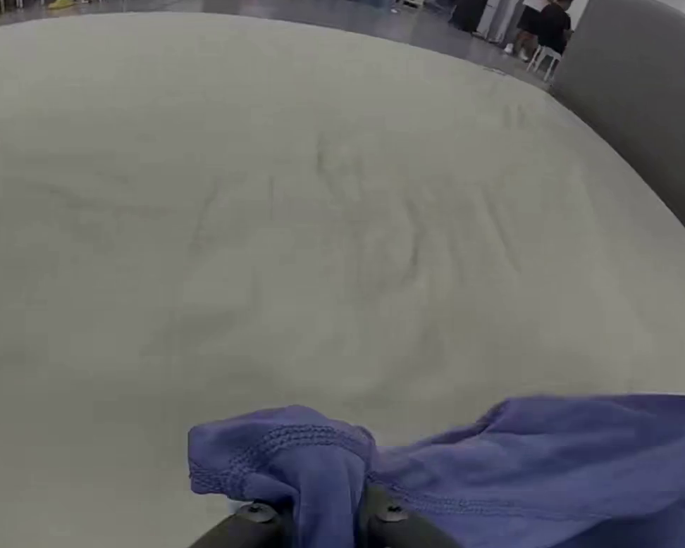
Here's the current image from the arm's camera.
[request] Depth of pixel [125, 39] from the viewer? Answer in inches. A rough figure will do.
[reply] 30 in
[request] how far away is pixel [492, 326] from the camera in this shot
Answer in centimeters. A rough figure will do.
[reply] 37 cm
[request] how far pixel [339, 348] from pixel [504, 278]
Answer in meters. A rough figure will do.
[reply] 0.22 m
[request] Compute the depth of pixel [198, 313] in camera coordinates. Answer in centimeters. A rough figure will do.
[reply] 30 cm
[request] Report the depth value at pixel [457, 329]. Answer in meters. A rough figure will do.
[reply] 0.35 m
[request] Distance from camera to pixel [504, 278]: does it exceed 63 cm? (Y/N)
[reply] N
